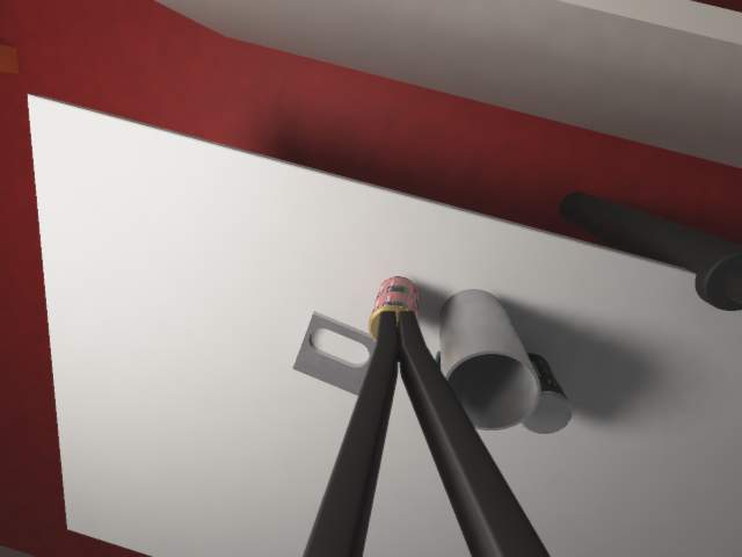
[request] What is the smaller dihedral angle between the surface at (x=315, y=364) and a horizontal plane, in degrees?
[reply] 0°
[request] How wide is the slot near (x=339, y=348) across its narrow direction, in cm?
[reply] 5.2 centimeters
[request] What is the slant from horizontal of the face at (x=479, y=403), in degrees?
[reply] 90°
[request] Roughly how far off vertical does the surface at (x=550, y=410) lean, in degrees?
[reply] 90°
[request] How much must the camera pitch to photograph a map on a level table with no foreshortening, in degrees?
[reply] 22°
